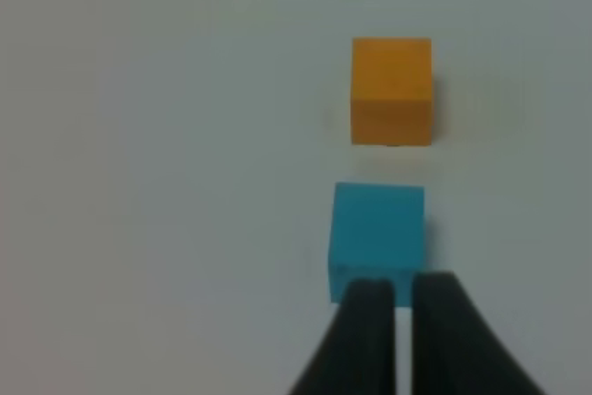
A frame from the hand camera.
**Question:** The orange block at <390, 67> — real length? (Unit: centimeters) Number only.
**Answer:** 5.5

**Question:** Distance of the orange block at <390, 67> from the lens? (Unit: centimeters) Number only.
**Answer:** 42.6

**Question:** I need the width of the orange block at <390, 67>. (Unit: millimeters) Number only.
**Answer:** 39

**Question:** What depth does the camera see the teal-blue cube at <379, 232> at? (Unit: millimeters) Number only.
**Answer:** 371

